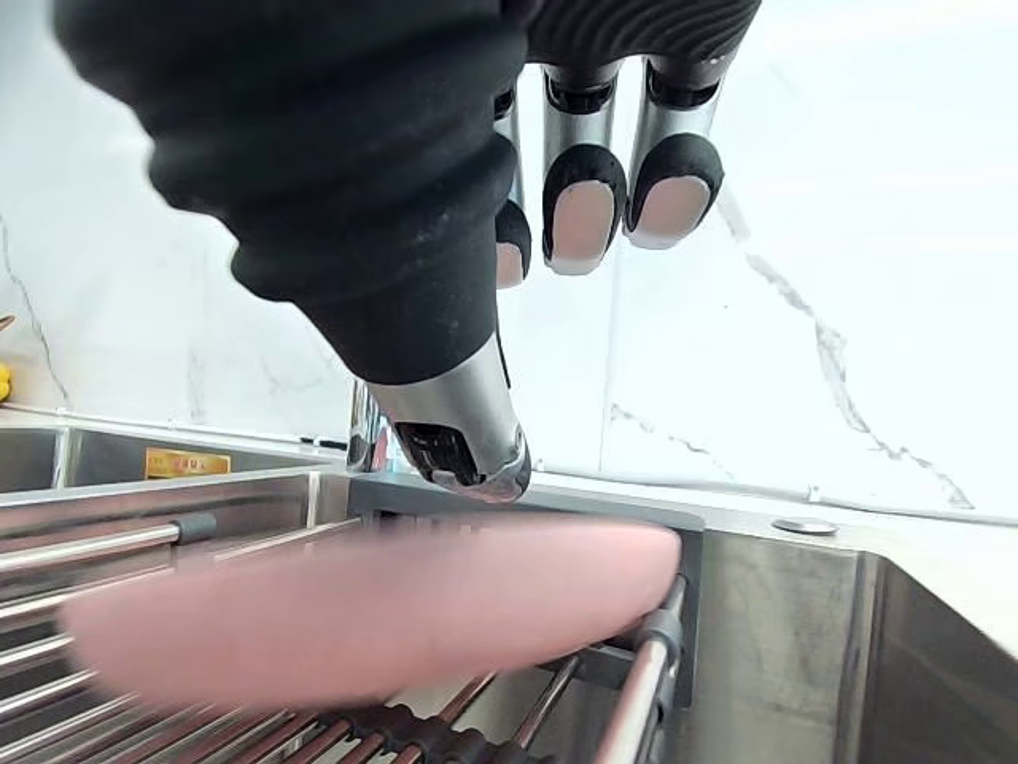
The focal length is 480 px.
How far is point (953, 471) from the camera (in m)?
0.343
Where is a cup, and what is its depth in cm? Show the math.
Pixel: (366, 613)
Endpoints: (78, 662), (675, 567)
Apparent size = √((675 - 78)² + (662 - 567)²) = 605 px
True size ≈ 15.7 cm
Distance = focal length · true size / apparent size = 480 · 15.7 / 605 = 12.5 cm
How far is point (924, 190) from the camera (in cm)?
40.0
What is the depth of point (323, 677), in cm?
11.2
